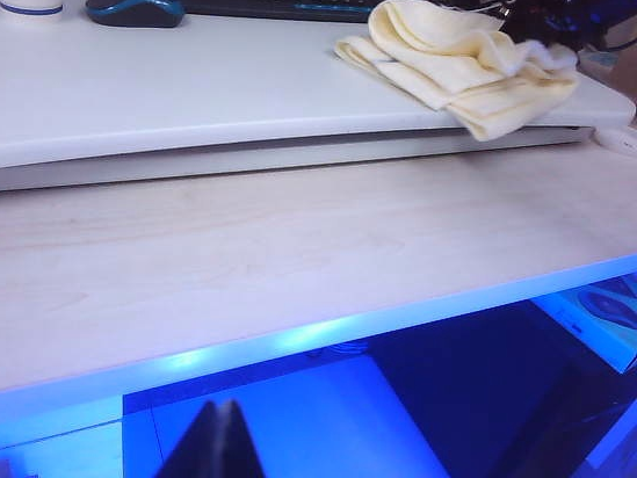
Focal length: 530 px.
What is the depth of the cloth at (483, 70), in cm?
51.4
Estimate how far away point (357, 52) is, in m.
0.521
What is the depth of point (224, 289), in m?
0.323
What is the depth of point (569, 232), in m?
0.452
